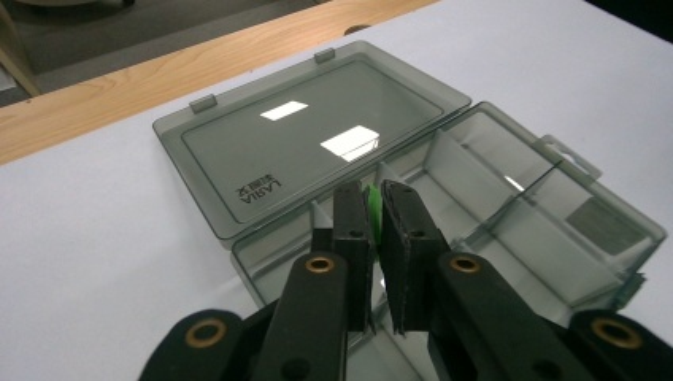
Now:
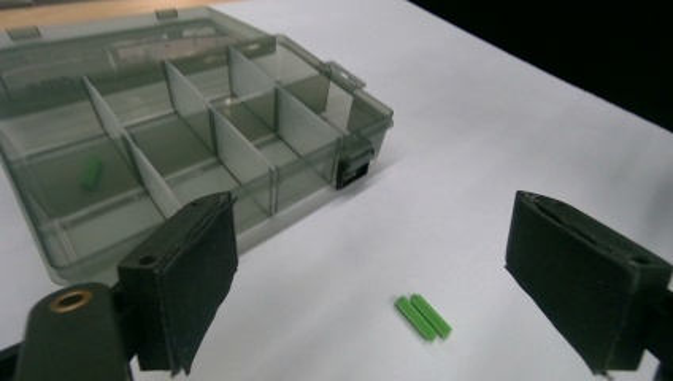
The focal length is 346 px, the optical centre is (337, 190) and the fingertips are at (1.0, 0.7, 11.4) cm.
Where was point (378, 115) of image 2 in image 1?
[639, 229]
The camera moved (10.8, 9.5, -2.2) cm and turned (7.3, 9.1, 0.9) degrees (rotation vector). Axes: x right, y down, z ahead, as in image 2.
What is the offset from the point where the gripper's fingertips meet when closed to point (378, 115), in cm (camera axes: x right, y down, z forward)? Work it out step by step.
Match in image 1: (639, 229)
Lens distortion: small
With the camera's turn undone = (639, 229) rotated by (-7.3, -9.1, -0.9) degrees = (559, 264)
Shift in x = 559 - 378 = 181 px
Pixels from centre = 559 - 337 = 222 px
Depth = (focal length · move right - pixels from centre · move ahead) / shift = (346 · 10.8 - 222 · (-2.2)) / 181 = (3736.8 - (-488.4)) / 181 = 4225.2 / 181 = 23.3 cm
Right of the camera = (x - centre x) · depth / focal length = (378 - 337) · 23.3 / 346 = 2.8 cm
Down from the camera = (y - centre y) · depth / focal length = (115 - 190) · 23.3 / 346 = -5.1 cm
Offset = (right, down, depth) - fingertips = (2.8, -5.1, 23.3) - (1.0, 0.7, 11.4) = (1.8, -5.8, 11.9) cm
Between the fingers? no
